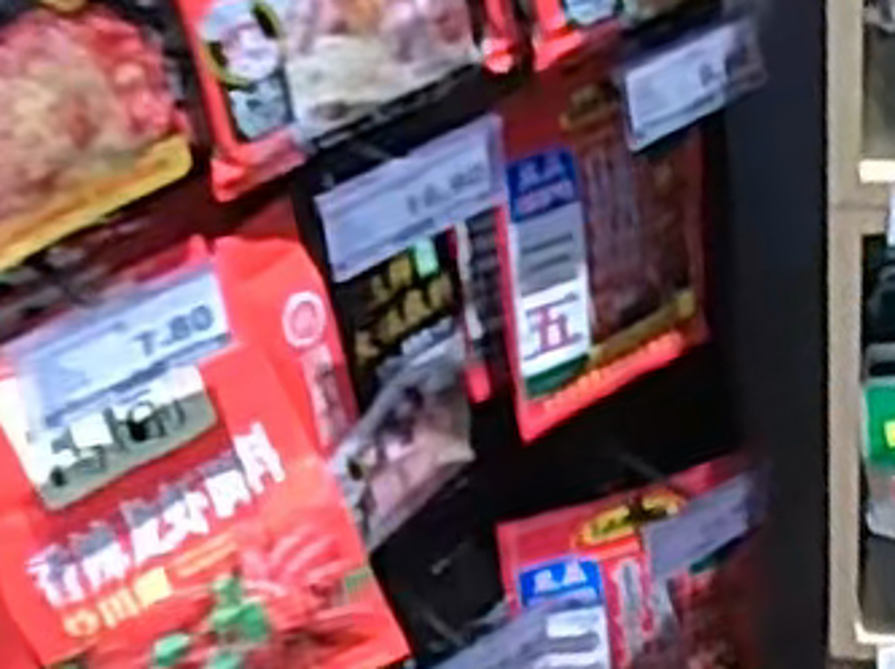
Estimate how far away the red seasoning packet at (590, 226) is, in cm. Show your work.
Edge pixels: (590, 60), (604, 399)
Real size ≈ 19.6 cm
Apparent size = √((604 − 590)² + (399 − 60)²) = 339 px
Focal length ≈ 1670 px
Depth = focal length × real size ÷ apparent size = 1670 × 19.6 ÷ 339 = 96.6 cm
